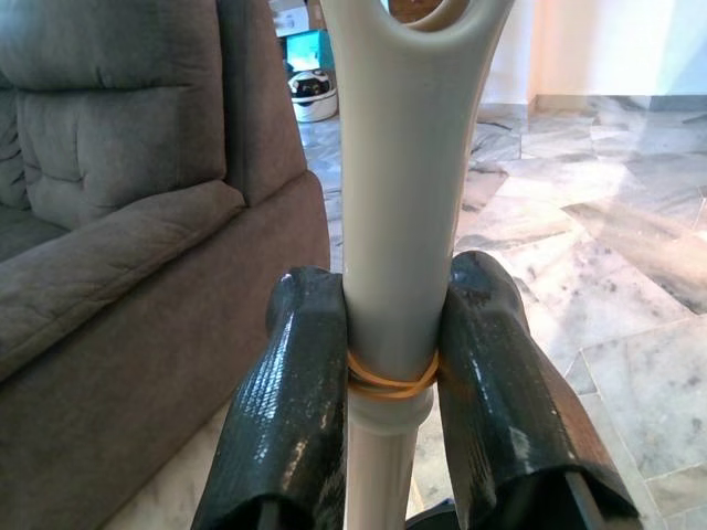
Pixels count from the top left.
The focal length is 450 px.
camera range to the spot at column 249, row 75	32.9in
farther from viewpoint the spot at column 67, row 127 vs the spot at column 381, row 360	the spot at column 67, row 127
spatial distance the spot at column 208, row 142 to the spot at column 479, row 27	33.0in
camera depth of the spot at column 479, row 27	2.2in
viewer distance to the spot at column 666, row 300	43.5in
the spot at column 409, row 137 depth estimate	2.6in
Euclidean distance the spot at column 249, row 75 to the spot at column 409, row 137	34.1in
